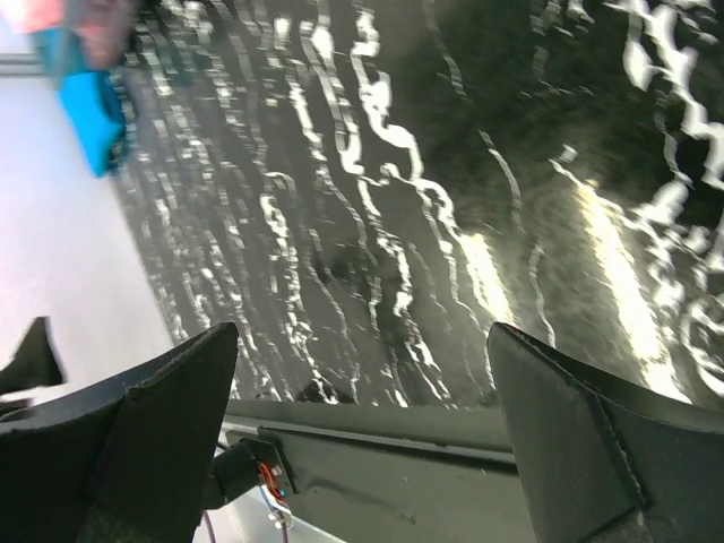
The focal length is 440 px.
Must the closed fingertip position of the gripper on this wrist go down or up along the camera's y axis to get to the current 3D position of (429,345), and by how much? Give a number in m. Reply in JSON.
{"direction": "down", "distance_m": 0.026}

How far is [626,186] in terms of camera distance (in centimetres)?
17.6

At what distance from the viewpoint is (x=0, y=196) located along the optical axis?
0.759m

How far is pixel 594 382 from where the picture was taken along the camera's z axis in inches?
3.61

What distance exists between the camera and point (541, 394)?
0.348 ft

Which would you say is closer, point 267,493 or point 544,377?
point 544,377

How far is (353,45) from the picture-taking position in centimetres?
26.4

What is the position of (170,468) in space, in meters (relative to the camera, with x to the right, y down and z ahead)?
(-0.044, 0.043, 0.099)

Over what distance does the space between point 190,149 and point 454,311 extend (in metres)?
0.376

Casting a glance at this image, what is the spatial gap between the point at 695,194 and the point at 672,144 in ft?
0.065

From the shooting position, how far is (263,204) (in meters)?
0.406

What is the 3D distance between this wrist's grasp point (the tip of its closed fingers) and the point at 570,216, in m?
0.114

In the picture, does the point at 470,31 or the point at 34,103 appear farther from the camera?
the point at 34,103

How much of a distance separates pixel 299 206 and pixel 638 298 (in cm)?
25.3

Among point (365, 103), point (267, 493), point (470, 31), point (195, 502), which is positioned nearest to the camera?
point (195, 502)

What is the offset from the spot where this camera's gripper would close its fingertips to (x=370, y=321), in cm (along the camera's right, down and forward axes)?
(0.5, 1.5, 18.6)

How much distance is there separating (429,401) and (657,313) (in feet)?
0.544

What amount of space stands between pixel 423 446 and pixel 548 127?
9.52 inches

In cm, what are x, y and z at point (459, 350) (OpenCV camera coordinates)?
(5.7, 4.5, 27.3)

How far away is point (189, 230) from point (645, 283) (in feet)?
1.737

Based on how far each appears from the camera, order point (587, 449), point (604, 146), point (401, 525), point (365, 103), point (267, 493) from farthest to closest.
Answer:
point (267, 493), point (401, 525), point (365, 103), point (604, 146), point (587, 449)

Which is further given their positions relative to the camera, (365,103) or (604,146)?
(365,103)

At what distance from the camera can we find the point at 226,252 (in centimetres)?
50.3

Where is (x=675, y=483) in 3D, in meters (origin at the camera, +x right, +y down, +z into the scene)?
(0.043, 0.029, 0.060)

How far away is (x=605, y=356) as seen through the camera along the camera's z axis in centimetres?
20.3

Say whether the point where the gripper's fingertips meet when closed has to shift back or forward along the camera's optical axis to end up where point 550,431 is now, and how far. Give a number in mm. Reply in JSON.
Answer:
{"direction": "back", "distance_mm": 48}

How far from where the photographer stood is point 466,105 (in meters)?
0.220
